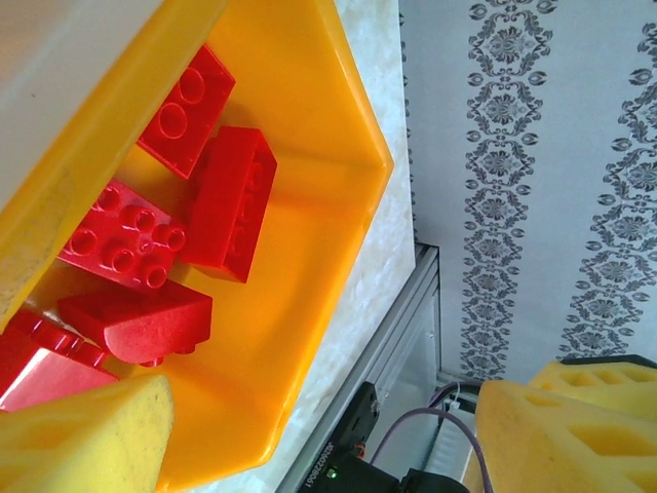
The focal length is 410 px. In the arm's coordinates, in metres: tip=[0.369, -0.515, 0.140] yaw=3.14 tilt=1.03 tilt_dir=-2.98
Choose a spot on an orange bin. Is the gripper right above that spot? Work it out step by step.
Orange bin: at (379, 154)
Going straight down, the gripper lands at: (96, 303)
Offset right in the picture ~ 0.098 m
Offset up in the picture ~ 0.047 m
Picture right, in the arm's axes = (cos(yaw), sin(yaw)) = (cos(3.14), sin(3.14)) = (-1.000, 0.002)
Picture up, in the arm's axes = (-sin(yaw), cos(yaw)) = (-0.002, -1.000)
Move = offset right * picture right + offset up * picture up = 0.098 * (-1.000, 0.002) + 0.047 * (-0.002, -1.000) = (-0.098, -0.047) m
Goal = tip + move = (0.369, -0.515) + (-0.098, -0.047) = (0.271, -0.562) m
Length of the move = sqrt((-0.098)**2 + (-0.047)**2) = 0.109 m
Lined up (within 0.02 m)? 0.109 >= 0.02, so no
